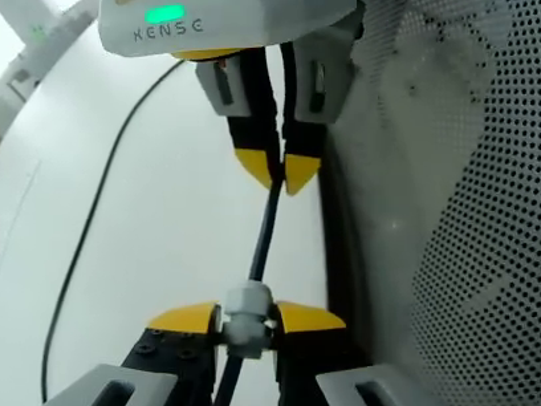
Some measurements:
In terms of distance to the camera, which is greater: pixel column 21, row 128 or pixel column 158, row 215?
1. pixel column 21, row 128 2. pixel column 158, row 215
1
Pixel column 142, row 247 — depth?
1. 56 centimeters 2. 27 centimeters
2
Are the camera and pixel column 167, row 73 separated by more than 97 centimeters?
1. No 2. Yes
1
What's the distance to pixel column 80, row 324 from the camera position?
1. 48 centimeters 2. 24 centimeters
2
Find the depth of pixel column 13, row 266.
1. 15 centimeters 2. 32 centimeters 3. 7 centimeters 4. 3 centimeters
2
distance camera pixel column 410, row 292
1. 18 centimeters 2. 31 centimeters
1
